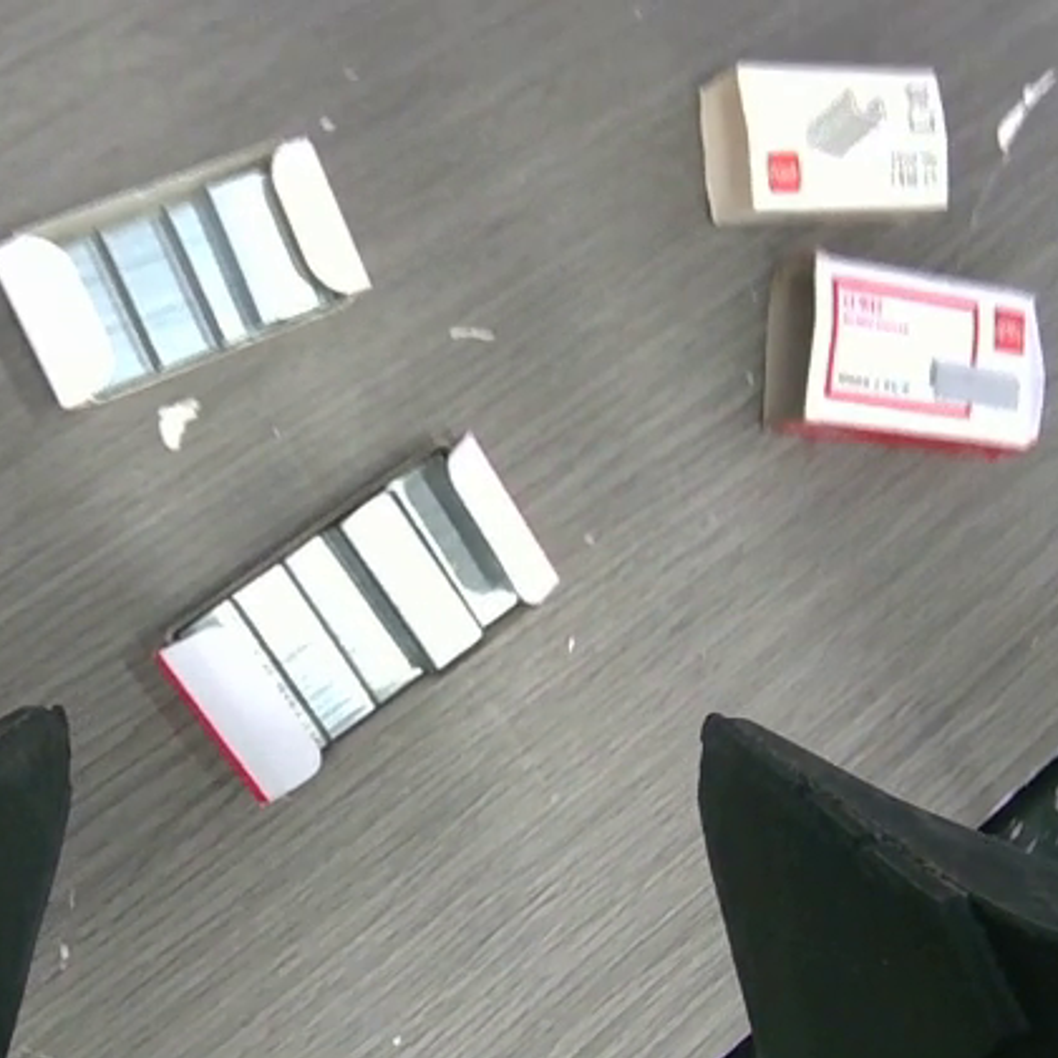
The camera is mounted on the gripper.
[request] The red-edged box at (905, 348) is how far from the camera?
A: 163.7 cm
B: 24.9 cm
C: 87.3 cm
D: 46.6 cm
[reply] B: 24.9 cm
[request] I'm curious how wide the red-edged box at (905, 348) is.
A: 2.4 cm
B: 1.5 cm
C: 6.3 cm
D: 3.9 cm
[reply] D: 3.9 cm
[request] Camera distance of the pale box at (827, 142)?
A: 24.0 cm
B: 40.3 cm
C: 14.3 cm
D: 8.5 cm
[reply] A: 24.0 cm
